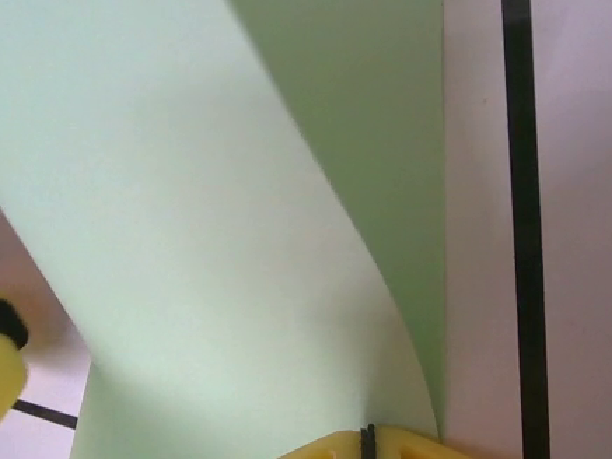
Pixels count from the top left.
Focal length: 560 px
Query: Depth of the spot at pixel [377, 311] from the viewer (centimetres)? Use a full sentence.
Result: The distance between the lens and the spot at pixel [377, 311] is 8.8cm.
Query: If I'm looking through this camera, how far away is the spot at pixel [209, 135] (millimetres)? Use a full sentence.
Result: In this image, the depth of the spot at pixel [209, 135] is roughly 109mm.
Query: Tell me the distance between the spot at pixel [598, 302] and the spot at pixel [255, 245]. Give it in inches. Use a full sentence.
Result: The vector from the spot at pixel [598, 302] to the spot at pixel [255, 245] has a length of 2.3in.
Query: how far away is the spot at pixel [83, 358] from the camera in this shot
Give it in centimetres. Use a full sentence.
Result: The camera is separated from the spot at pixel [83, 358] by 15.2cm.
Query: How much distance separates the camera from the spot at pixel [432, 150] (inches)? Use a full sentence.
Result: The spot at pixel [432, 150] is at a depth of 3.2in.
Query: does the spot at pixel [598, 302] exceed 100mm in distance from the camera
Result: no
